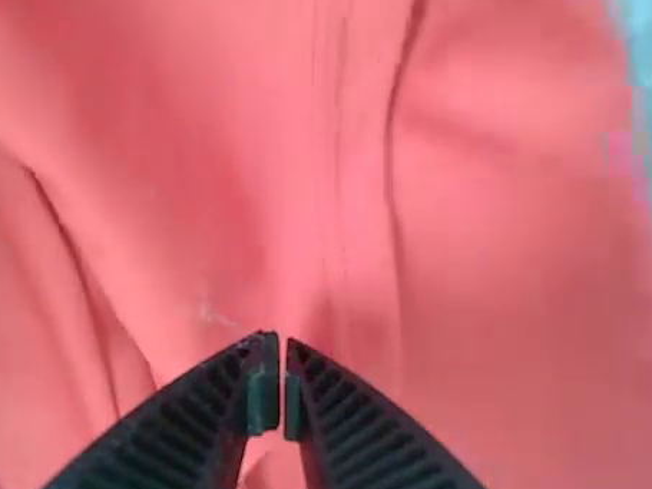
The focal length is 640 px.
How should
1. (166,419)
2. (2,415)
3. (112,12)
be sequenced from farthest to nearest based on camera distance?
(2,415), (112,12), (166,419)

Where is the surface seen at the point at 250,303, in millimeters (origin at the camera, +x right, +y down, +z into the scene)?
(-17, 14, 148)

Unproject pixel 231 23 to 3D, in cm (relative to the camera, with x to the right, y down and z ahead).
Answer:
(-1.9, -4.5, 13.3)

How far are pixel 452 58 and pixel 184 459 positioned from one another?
0.315ft

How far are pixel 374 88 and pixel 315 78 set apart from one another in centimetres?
1.3

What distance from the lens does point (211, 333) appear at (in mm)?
148

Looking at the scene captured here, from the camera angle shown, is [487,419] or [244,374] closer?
[244,374]

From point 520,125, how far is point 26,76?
0.104 meters

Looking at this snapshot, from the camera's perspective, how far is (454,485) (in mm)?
90

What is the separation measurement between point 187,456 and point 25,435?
0.262 feet

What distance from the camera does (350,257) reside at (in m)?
0.147

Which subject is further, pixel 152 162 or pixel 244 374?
pixel 152 162

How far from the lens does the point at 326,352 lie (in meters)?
0.152

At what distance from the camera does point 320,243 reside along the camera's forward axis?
14.6cm

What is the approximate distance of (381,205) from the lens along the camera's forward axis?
0.145 m

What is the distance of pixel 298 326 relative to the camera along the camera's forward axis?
0.491ft

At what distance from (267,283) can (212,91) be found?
4.4cm

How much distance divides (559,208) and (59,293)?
0.116 meters

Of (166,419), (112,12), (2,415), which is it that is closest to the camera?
(166,419)

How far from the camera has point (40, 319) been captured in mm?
148

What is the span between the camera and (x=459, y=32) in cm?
13.8

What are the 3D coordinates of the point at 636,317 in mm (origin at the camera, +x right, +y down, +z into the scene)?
(77, 18, 160)
